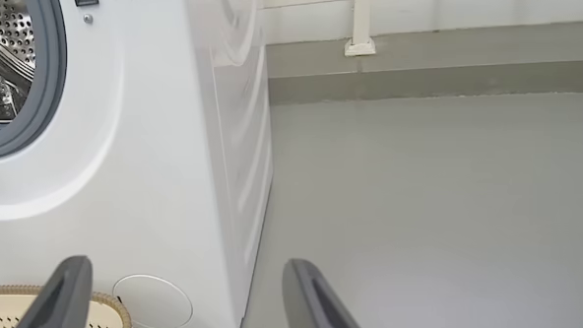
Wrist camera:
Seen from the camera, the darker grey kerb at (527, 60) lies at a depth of 1.148 m.
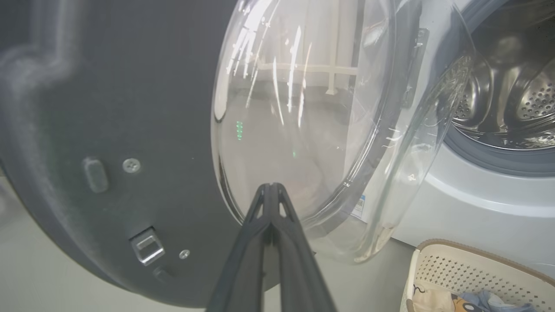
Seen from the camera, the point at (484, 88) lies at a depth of 0.544 m.
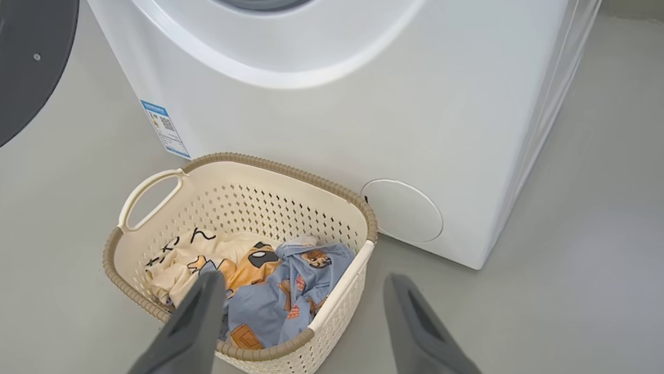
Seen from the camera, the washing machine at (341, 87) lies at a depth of 0.402 m.
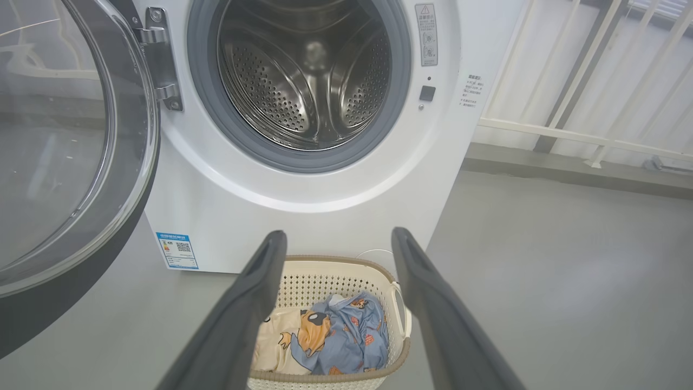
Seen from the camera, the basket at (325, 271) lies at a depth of 0.538 m.
